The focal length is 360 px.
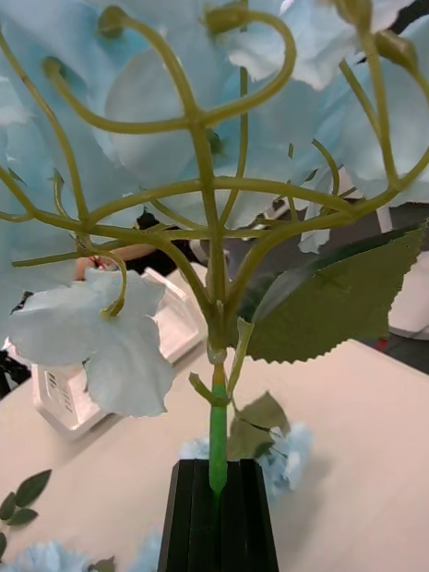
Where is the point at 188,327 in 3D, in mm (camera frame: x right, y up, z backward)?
(-61, -97, -857)

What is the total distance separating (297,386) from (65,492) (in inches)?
18.00

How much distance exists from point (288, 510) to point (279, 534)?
3.0 centimetres

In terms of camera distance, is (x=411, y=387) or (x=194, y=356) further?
(x=194, y=356)

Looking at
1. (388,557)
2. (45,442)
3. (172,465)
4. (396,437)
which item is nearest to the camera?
(388,557)

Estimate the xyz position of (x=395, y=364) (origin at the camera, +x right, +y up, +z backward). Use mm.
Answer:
(273, -119, -546)

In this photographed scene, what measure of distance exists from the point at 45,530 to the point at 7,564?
63 mm

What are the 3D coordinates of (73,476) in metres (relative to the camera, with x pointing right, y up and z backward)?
(-0.264, -0.356, -0.664)

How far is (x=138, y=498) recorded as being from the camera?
562mm

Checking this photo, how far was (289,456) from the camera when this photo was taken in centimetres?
50.4

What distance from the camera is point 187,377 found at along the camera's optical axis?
2.439ft

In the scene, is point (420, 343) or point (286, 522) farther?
point (420, 343)

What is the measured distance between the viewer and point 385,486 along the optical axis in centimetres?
42.3

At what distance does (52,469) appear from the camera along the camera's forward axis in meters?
0.70

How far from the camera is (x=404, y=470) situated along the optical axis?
42.7 centimetres

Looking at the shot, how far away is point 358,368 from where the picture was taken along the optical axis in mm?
571

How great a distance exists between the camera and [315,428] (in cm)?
52.2

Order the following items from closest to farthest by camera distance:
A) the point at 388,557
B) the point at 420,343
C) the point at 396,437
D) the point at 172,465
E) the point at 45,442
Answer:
the point at 388,557 < the point at 396,437 < the point at 172,465 < the point at 45,442 < the point at 420,343

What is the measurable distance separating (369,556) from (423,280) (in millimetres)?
1489

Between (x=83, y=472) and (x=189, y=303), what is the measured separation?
0.38m

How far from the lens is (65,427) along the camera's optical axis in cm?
70.3

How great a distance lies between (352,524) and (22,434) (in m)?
0.76
